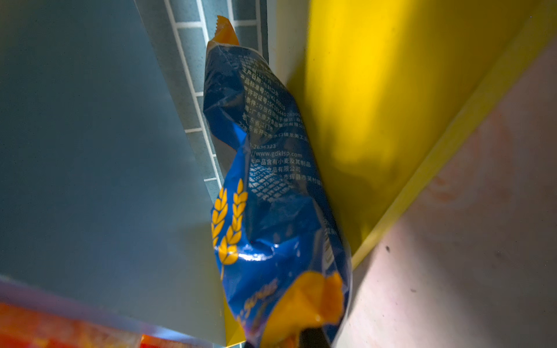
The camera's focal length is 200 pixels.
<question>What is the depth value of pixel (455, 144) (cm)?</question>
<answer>Around 6.1 centimetres.</answer>
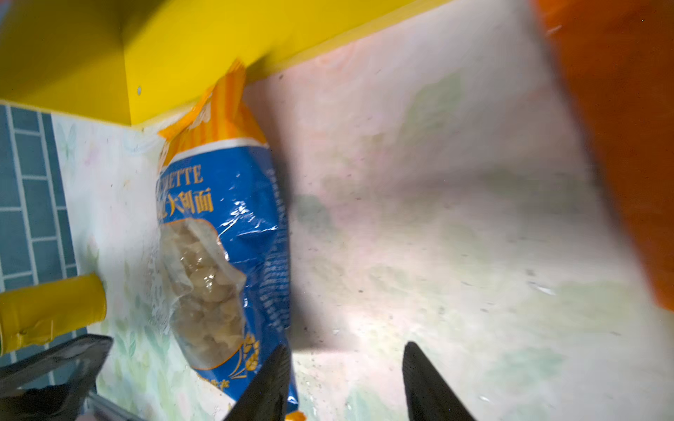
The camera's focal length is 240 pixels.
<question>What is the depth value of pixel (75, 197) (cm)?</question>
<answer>Around 46.7 centimetres.</answer>
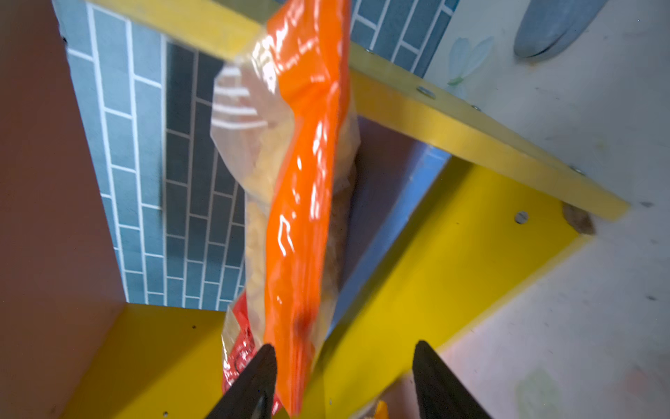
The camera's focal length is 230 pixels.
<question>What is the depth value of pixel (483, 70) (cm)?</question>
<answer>Around 26.4 centimetres.</answer>
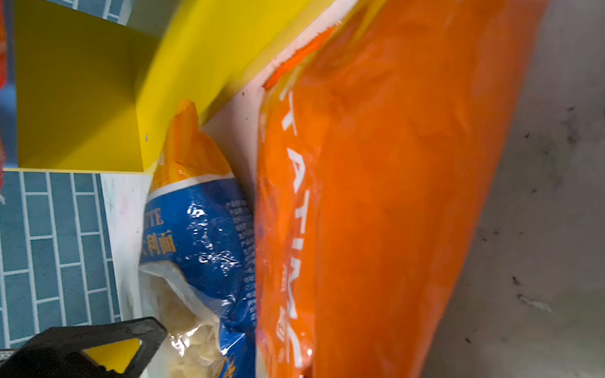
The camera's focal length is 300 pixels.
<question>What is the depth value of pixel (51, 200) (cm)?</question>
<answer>Around 72.9 centimetres.</answer>
